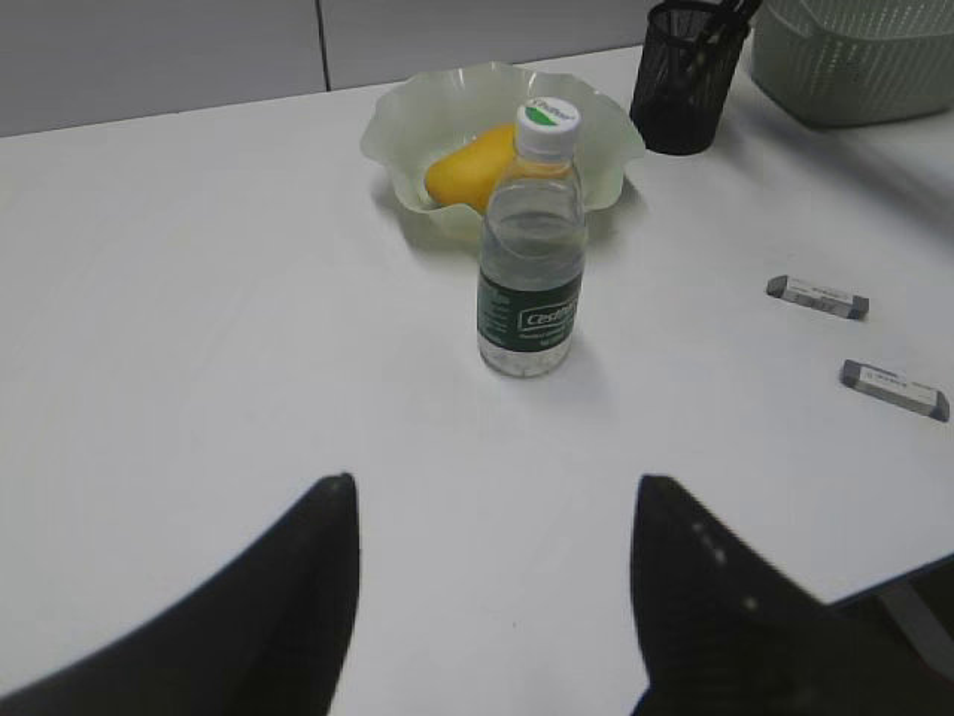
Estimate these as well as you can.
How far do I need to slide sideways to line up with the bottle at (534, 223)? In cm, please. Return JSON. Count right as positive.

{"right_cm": 2.5}

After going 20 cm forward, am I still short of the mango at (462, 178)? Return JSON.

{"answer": true}

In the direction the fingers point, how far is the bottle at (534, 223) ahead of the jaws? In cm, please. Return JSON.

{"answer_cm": 27.3}

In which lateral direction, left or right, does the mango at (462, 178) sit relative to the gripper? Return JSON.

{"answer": "left"}

